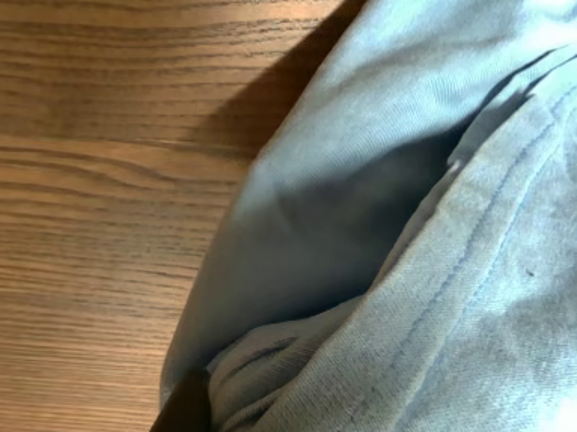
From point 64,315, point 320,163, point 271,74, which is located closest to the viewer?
point 320,163

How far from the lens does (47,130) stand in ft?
0.559

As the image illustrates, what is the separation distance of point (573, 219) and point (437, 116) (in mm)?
54

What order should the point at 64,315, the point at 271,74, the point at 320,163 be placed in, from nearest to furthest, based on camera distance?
the point at 320,163
the point at 271,74
the point at 64,315

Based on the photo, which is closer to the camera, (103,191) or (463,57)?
(463,57)

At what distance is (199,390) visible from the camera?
3.18 inches

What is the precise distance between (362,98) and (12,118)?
12.3 cm

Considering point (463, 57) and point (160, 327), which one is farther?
point (160, 327)

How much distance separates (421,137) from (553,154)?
0.043 m

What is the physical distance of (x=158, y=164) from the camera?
0.596 ft

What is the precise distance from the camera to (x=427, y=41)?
0.160 metres

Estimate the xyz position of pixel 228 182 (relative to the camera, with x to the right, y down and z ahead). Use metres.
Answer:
(-0.024, -0.013, 0.189)

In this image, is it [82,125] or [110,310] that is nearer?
[82,125]

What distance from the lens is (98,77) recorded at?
165mm

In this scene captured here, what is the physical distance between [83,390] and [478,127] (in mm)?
202

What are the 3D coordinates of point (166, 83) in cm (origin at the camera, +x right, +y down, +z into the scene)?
(-4.3, -4.7, 17.0)

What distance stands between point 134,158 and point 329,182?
0.075m

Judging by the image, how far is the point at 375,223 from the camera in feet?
0.517

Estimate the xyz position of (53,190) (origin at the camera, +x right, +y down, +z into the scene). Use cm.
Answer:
(-9.1, -1.0, 18.0)

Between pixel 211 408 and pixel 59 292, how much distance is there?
0.481 ft

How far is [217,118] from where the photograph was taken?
0.583 ft

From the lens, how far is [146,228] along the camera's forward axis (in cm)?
19.2

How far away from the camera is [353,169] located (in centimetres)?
15.5
